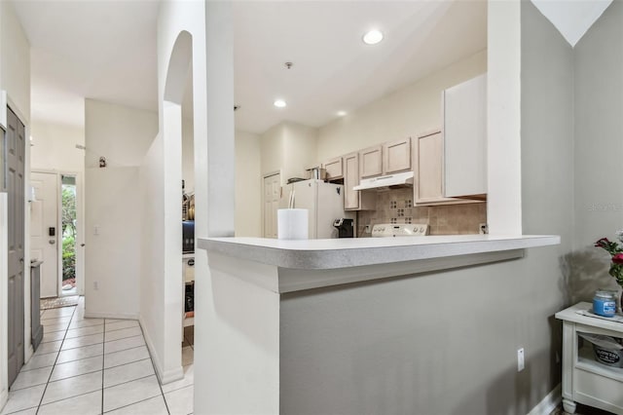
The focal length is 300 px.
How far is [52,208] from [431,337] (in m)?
6.06

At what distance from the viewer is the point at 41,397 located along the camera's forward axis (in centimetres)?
203

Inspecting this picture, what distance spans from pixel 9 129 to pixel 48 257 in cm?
364

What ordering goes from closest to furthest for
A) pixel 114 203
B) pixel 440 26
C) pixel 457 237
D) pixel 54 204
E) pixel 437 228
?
1. pixel 457 237
2. pixel 440 26
3. pixel 437 228
4. pixel 114 203
5. pixel 54 204

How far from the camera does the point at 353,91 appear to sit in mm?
3701

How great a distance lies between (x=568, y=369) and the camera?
1814 mm

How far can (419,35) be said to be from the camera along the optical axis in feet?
8.62

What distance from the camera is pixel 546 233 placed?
189 cm

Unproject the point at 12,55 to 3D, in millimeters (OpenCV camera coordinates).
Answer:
(-2347, -1194, 2322)

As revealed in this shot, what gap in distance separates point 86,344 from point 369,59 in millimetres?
4033

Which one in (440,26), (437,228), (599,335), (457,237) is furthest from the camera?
(437,228)

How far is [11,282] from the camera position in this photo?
2166mm

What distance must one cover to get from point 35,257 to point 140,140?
266 cm

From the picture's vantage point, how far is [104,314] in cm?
386

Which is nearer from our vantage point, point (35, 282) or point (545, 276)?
point (545, 276)

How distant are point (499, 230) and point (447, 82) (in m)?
2.02

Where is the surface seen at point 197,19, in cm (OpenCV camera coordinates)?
(-54, -88, 139)

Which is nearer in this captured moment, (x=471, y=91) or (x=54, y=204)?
(x=471, y=91)

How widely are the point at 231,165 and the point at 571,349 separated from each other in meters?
2.24

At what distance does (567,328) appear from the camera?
1.81 metres

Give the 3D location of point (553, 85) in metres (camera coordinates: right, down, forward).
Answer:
(1.62, -0.82, 1.99)

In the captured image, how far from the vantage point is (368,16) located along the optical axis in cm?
239

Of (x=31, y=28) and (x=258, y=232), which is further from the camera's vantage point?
(x=258, y=232)
